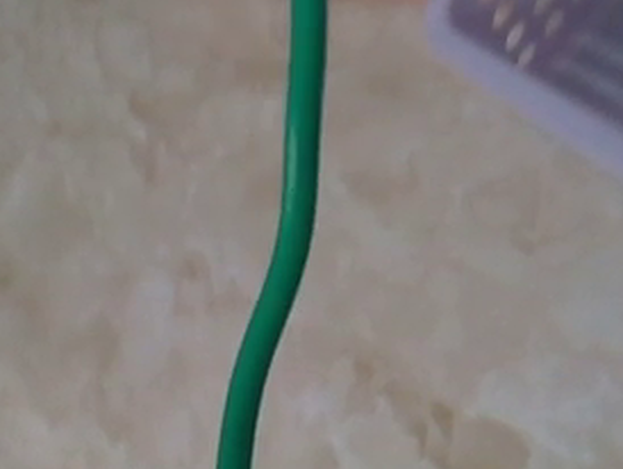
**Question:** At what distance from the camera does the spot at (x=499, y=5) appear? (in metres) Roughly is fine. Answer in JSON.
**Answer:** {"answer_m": 0.31}

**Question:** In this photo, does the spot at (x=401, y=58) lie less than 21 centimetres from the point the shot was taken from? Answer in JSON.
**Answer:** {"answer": false}

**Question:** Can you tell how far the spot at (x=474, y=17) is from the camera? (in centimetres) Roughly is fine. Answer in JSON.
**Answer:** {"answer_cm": 30}

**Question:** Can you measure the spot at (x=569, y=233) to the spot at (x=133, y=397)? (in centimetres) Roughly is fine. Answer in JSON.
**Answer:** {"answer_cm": 20}

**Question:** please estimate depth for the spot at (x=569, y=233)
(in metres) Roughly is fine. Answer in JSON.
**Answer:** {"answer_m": 0.34}

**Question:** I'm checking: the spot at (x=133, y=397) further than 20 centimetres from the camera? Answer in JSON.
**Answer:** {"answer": true}

